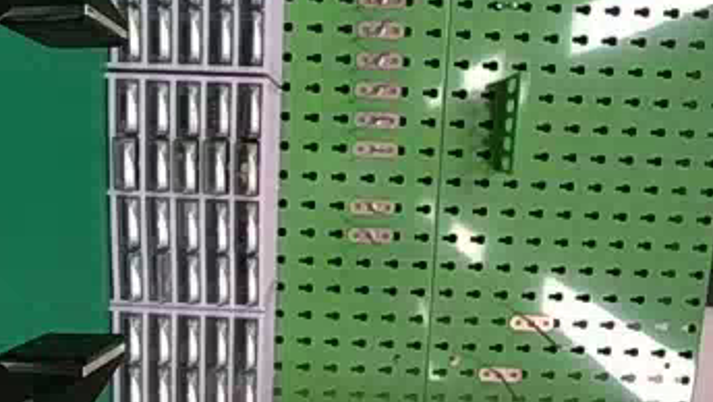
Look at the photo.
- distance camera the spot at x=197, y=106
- around 594 mm
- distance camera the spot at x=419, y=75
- around 757 mm
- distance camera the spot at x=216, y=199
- around 616 mm
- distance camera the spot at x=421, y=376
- around 828 mm
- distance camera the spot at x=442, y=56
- around 755 mm
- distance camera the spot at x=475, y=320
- around 825 mm
